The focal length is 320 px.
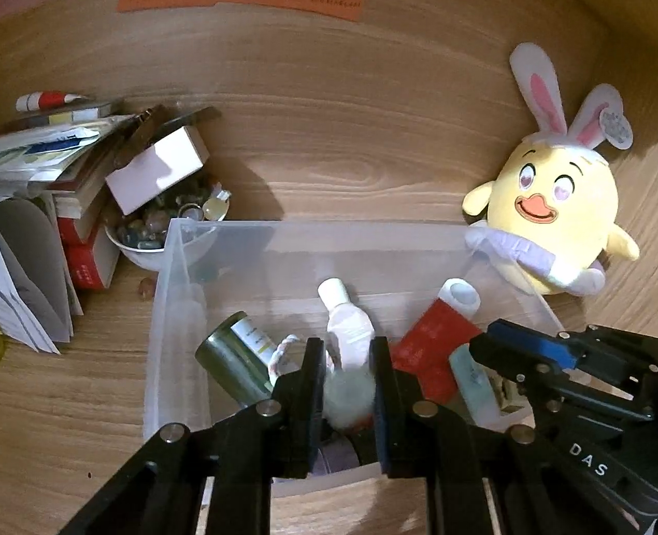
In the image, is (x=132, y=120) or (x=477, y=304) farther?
(x=477, y=304)

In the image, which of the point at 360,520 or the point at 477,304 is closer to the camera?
the point at 360,520

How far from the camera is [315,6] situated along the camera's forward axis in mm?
195

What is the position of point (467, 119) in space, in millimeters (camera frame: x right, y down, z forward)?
(148, -162, 296)

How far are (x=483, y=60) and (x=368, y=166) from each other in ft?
0.563

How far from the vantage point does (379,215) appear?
363 mm

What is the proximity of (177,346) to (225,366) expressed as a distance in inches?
1.11

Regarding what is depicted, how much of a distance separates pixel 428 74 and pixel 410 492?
34.3cm

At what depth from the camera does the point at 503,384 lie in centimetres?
19.3

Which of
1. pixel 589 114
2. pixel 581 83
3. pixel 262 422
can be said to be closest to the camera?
pixel 262 422

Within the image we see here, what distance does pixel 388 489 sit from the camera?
0.159 m

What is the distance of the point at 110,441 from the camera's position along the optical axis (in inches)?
5.68

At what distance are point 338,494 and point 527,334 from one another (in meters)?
0.145

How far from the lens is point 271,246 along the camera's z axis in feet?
0.706

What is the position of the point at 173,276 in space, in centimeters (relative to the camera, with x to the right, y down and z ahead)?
(-8.8, 0.5, 16.5)

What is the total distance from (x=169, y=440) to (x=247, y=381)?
9.5cm

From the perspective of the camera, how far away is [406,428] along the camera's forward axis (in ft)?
0.242

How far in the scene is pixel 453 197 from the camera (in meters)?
0.369

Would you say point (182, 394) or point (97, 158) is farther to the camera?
point (97, 158)

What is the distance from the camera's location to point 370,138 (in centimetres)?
29.4

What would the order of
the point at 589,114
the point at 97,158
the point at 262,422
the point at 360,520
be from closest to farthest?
the point at 262,422
the point at 360,520
the point at 97,158
the point at 589,114

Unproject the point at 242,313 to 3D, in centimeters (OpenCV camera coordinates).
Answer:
(-4.8, 2.5, 17.2)

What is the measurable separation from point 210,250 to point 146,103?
0.151 meters
